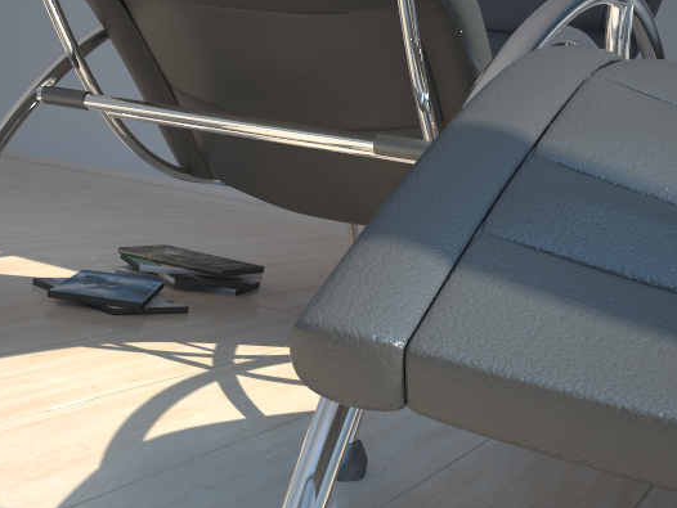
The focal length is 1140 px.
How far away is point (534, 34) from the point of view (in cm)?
115

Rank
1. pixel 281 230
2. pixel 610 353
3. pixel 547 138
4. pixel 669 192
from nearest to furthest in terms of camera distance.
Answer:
pixel 610 353, pixel 669 192, pixel 547 138, pixel 281 230

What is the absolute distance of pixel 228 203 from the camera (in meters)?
5.02

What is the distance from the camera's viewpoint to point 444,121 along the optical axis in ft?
6.17

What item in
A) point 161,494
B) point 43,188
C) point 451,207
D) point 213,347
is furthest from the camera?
point 43,188

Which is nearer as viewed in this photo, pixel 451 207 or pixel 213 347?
pixel 451 207

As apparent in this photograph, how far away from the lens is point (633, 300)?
637 millimetres

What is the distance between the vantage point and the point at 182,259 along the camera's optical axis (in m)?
2.75

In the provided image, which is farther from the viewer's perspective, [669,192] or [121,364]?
[121,364]

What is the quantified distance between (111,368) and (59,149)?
13.3 ft

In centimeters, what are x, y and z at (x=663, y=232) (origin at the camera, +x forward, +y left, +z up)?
(69, -20, 1)

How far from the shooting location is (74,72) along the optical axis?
18.5 ft

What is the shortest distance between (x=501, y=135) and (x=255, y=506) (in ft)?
2.15

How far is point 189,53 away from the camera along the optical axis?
6.39 feet

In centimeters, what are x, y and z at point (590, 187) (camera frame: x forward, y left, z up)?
(74, -16, 4)

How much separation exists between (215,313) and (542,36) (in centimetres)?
141

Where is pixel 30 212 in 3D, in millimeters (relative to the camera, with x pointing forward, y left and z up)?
(3718, 1008, 134)

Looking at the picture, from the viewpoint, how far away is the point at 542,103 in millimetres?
868

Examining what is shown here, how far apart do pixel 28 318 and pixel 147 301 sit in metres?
0.30

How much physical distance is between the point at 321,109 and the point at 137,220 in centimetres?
211

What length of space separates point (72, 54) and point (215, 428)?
2.38 feet

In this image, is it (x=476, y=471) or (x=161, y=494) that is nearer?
(x=161, y=494)

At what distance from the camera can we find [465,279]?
2.12 feet
